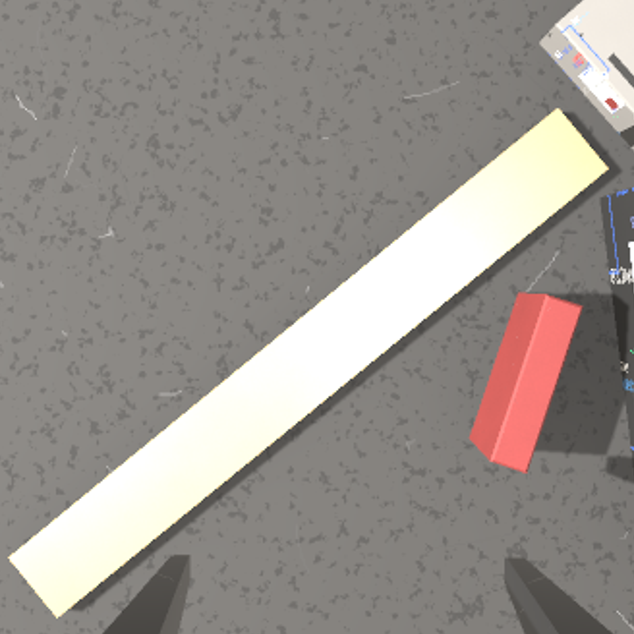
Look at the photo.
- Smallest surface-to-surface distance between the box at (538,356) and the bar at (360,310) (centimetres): 1.5
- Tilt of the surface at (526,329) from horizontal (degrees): 89
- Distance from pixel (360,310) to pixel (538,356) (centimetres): 6.5
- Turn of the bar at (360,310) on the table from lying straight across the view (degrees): 39
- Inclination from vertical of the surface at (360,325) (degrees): 90
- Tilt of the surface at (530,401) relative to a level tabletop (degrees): 0
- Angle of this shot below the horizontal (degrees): 87
